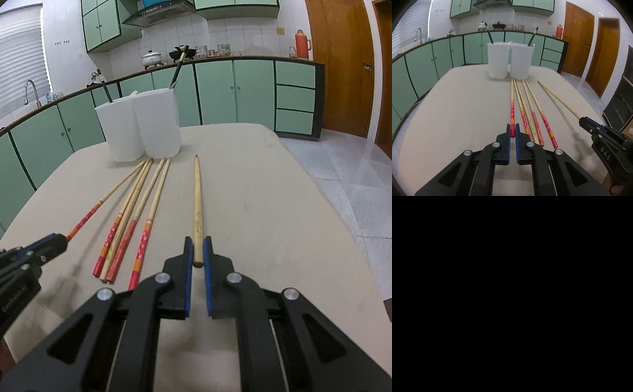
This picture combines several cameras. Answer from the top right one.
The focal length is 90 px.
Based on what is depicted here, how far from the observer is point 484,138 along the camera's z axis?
0.489 ft

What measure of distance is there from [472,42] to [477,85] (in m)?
1.916

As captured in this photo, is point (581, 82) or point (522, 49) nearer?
point (522, 49)

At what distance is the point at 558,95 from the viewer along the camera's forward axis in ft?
0.908

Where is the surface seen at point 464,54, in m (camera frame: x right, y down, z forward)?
(-1.120, -1.036, 1.781)

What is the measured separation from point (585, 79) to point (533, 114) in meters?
2.805

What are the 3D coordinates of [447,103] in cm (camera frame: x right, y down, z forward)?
(-17.8, 1.3, 20.7)

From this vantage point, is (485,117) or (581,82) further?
(581,82)

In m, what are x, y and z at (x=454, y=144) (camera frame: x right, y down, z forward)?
(-0.106, 0.083, 0.127)

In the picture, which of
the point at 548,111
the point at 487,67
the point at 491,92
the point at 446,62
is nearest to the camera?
the point at 548,111

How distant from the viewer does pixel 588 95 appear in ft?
4.492

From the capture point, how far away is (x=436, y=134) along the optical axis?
0.435ft

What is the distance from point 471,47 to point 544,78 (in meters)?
1.965

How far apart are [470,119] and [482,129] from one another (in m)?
0.039

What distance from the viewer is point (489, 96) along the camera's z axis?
0.801 ft

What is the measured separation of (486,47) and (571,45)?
2036 millimetres

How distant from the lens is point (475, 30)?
1865 mm

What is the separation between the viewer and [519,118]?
193 millimetres

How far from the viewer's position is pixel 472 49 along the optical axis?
5.599ft

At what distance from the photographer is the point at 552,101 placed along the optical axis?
0.820ft

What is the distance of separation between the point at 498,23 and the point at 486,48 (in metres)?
0.599

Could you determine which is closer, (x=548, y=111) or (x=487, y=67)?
(x=548, y=111)

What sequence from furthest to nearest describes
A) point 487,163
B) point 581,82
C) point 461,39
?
point 581,82, point 461,39, point 487,163
